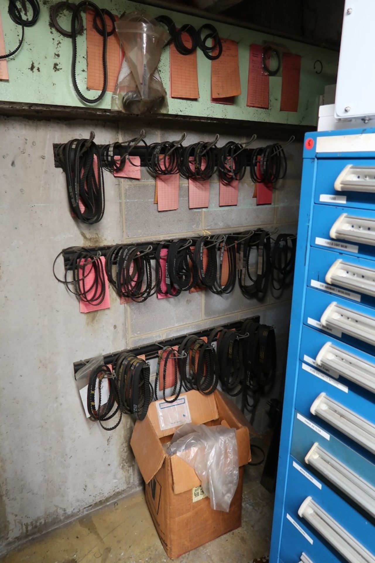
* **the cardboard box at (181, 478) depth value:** 1.74 metres
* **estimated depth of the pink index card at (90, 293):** 1.79 metres
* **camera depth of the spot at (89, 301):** 1.77 metres
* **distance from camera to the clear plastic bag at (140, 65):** 1.57 metres
